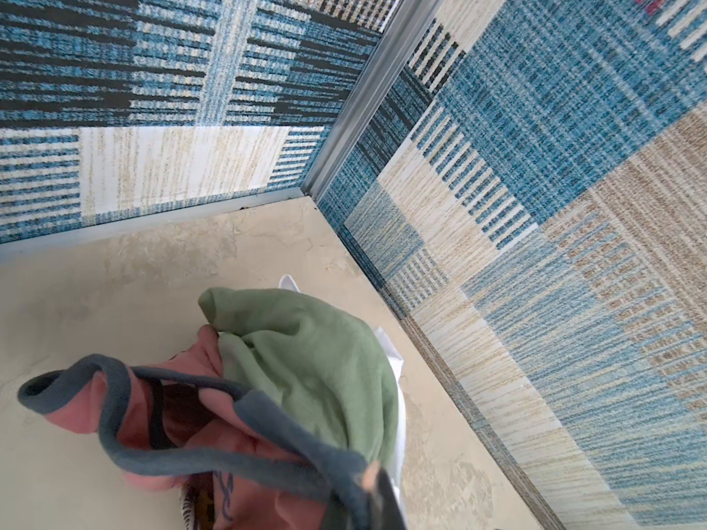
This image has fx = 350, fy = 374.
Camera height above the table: 14.9 inches
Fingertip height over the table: 11.4 inches
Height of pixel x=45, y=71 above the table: 6.0 inches
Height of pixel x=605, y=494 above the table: 3.2 inches
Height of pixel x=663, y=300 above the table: 11.5 inches
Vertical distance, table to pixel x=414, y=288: 0.9 inches
